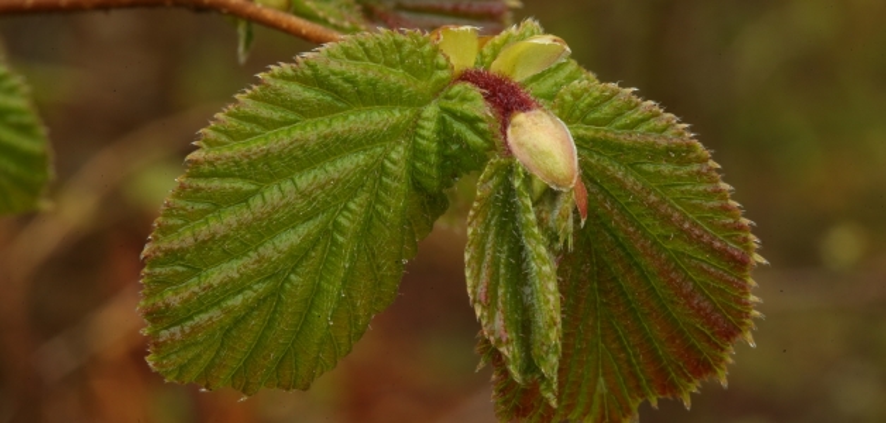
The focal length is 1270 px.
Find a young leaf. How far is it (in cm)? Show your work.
Pixel: (306, 212)
Opposite edges: (168, 378), (436, 48)
Size in the image = √((436 - 168)² + (378 - 48)²) = 425 px
True size ≈ 3.8 cm
Depth = focal length · true size / size in the image = 1270 · 3.8 / 425 = 11.4 cm
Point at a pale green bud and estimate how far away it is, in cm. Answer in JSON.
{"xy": [529, 57], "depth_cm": 11.4}
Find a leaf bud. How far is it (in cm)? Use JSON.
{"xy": [543, 147], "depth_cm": 10.4}
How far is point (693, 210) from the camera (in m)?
0.116
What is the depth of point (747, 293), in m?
0.118
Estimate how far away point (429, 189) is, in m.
0.114
